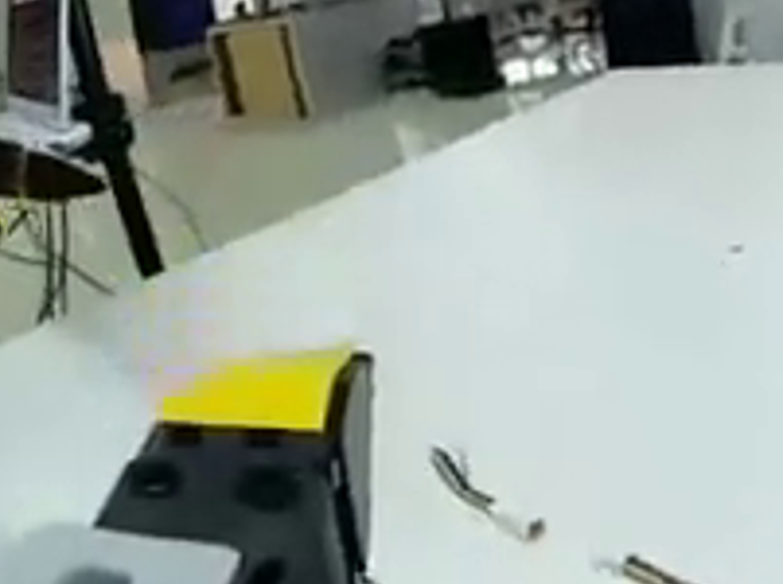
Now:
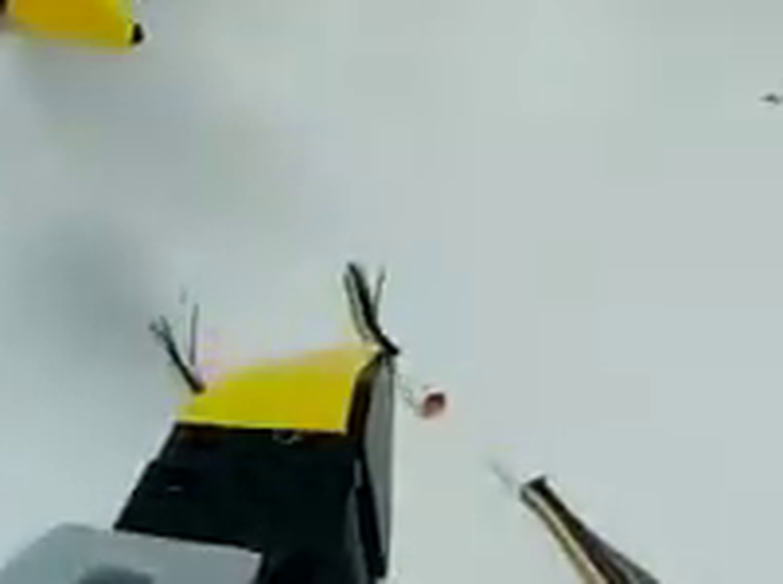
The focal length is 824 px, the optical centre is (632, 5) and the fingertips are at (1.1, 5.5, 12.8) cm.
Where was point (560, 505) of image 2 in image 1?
[656, 570]
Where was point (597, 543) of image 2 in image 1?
out of view
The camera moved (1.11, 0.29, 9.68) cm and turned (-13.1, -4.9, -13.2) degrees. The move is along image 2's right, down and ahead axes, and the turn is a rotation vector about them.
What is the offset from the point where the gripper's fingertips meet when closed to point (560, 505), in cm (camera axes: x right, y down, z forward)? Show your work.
In image 1: (656, 570)
Lens distortion: too large to triangulate
Depth ≈ 21.7 cm
Right of the camera ≈ -2.2 cm
Down from the camera ≈ 15.2 cm
From the fingertips = (right, down, depth) - fingertips = (-2.2, 15.2, 21.7) - (1.1, 5.5, 12.8) = (-3.3, 9.7, 8.9) cm
Between the fingers? no
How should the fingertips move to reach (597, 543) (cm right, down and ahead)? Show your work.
In image 1: out of view, so can't triangulate
Depth ≈ 20.5 cm
Right of the camera ≈ -1.0 cm
Down from the camera ≈ 15.9 cm
From the fingertips = (right, down, depth) - fingertips = (-1.0, 15.9, 20.5) - (1.1, 5.5, 12.8) = (-2.1, 10.4, 7.7) cm
Between the fingers? no
